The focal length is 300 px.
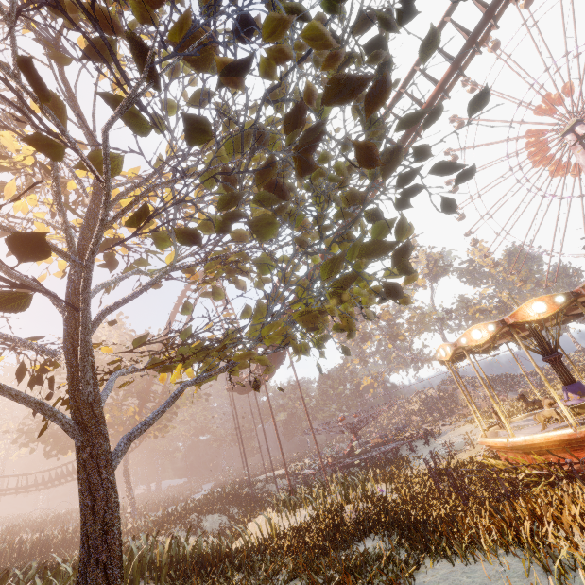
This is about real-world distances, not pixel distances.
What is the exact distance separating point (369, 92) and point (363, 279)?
116 cm

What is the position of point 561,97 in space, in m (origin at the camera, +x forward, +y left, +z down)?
(38.68, -34.60, -25.03)

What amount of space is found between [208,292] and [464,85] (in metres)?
67.8

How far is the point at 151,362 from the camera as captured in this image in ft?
11.8

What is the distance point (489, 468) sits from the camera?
11.3 m

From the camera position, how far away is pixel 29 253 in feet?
4.09

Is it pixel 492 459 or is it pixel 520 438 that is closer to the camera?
pixel 520 438

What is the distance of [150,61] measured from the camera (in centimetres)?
90

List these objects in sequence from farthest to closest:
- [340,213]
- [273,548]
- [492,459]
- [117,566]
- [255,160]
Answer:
[492,459], [273,548], [255,160], [340,213], [117,566]

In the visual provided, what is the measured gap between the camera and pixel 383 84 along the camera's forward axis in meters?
1.37

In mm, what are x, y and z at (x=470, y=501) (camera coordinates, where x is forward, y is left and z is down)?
(10468, -6196, 7278)

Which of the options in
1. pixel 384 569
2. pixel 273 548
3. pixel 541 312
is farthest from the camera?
pixel 541 312

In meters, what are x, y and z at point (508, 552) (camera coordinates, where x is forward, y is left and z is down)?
(4.24, -3.06, 3.68)

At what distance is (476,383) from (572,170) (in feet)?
115

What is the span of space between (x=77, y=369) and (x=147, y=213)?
1185 mm

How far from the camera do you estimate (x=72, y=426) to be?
173cm

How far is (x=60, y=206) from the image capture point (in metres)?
1.86

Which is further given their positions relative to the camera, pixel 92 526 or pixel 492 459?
pixel 492 459

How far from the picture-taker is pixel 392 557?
4.79 metres

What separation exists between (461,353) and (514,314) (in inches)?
190

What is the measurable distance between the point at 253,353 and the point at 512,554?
4.74m

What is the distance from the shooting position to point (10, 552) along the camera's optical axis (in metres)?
17.2

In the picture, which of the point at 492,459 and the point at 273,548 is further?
the point at 492,459
